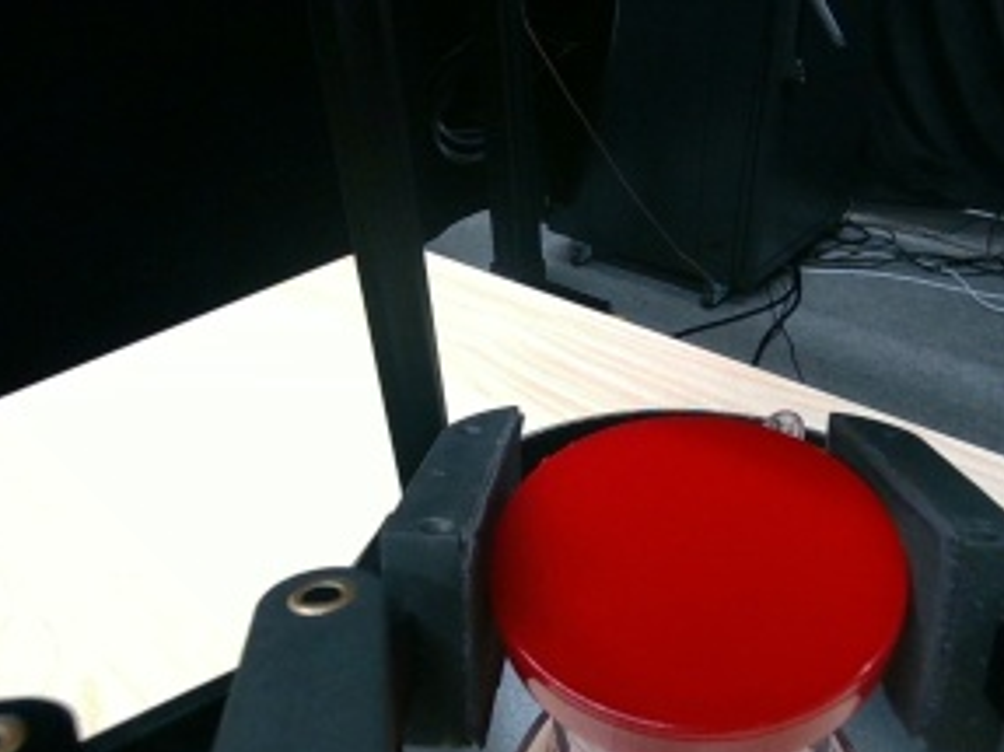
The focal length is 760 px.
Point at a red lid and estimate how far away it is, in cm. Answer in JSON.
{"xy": [701, 585], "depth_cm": 7.2}
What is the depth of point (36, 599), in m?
0.311
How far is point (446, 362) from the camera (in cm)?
46.1
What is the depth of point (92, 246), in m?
0.904
